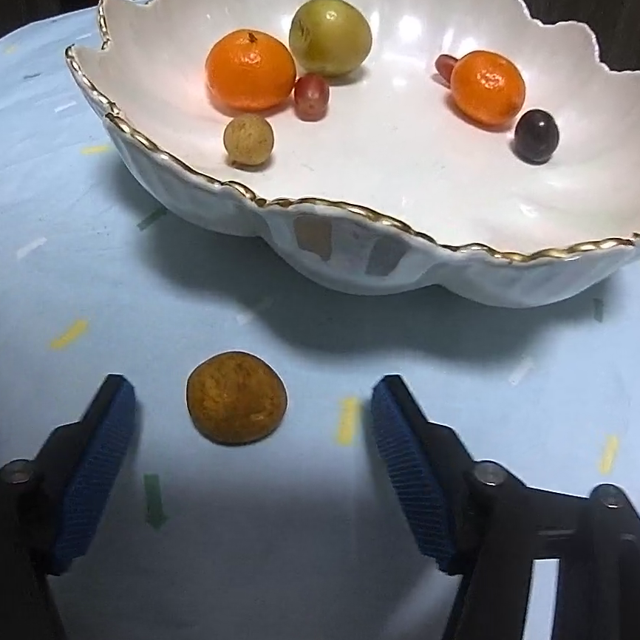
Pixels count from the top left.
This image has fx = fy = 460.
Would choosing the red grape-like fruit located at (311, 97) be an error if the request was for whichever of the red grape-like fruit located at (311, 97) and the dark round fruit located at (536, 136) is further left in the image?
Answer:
no
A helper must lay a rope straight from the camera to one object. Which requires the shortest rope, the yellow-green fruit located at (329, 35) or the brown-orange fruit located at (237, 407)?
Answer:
the brown-orange fruit
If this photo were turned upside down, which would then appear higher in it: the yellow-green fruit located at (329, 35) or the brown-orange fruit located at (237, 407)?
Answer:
the brown-orange fruit
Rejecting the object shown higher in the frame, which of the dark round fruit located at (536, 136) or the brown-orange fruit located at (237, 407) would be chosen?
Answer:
the brown-orange fruit
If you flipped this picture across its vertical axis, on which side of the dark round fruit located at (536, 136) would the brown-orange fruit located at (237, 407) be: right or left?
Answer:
right
